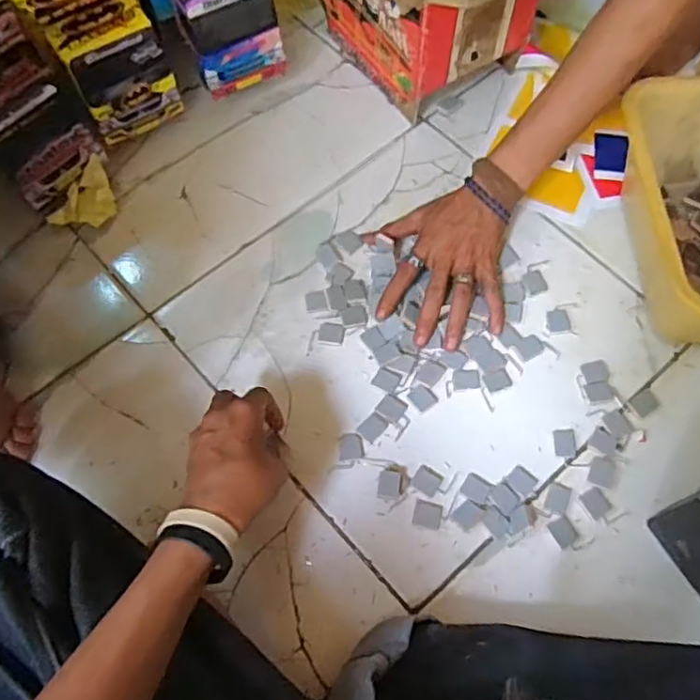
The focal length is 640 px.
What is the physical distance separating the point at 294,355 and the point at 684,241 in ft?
1.413

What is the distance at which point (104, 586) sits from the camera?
1.424 ft

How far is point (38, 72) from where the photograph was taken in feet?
2.224

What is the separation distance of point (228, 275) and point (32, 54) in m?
0.283

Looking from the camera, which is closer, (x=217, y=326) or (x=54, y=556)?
(x=54, y=556)

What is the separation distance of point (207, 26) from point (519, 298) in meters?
0.438

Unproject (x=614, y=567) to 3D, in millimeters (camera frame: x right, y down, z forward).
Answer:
(235, 194, 550)

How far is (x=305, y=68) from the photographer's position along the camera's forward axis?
819 mm

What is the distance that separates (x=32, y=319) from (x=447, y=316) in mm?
425

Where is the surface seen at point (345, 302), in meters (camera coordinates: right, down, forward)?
(-0.004, -0.047, 0.670)

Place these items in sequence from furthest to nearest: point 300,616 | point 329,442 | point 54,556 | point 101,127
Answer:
point 101,127
point 329,442
point 300,616
point 54,556

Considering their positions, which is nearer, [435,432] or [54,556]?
[54,556]

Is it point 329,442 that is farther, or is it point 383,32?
point 383,32

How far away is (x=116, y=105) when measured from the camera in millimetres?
719

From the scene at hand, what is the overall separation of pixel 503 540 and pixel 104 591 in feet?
1.080

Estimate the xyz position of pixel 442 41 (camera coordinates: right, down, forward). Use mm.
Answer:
(97, -317, 690)

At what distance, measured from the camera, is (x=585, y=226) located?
706 mm

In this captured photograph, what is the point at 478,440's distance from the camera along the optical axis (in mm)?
605

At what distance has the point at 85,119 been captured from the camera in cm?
71.8

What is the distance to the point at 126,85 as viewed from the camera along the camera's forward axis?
71.1 cm

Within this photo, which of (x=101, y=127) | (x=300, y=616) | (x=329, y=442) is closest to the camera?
(x=300, y=616)

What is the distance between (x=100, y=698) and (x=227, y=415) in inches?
8.33

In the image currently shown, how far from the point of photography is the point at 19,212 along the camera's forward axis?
2.334 ft
